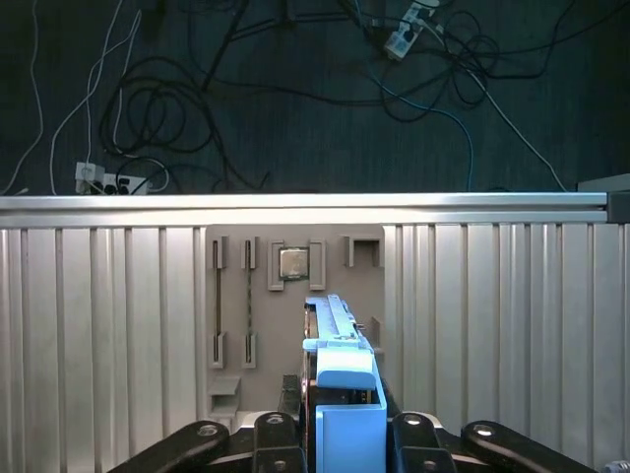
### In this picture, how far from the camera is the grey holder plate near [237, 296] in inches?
17.7 inches

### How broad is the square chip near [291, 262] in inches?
1.3 inches

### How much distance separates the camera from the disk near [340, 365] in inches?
4.6 inches

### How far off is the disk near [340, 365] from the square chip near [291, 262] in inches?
13.0 inches

